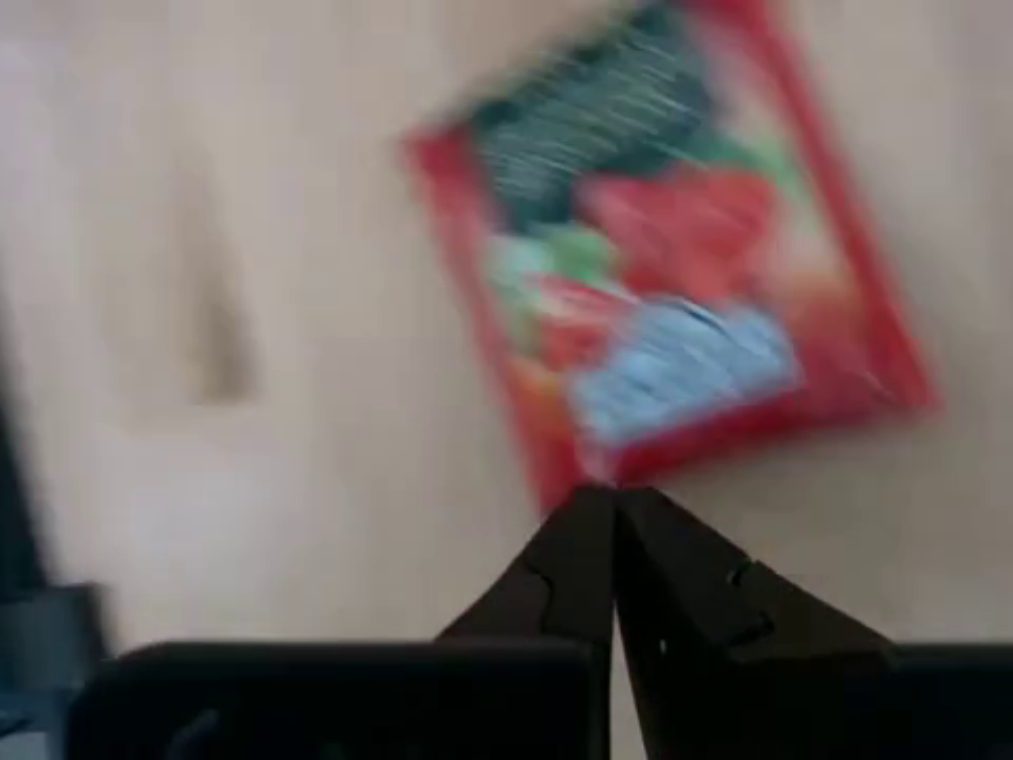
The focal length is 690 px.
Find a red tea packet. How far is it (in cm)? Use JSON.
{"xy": [659, 245], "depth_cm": 11.2}
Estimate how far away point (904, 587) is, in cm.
10.3
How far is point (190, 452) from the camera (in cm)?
16.9
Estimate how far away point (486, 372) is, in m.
0.131
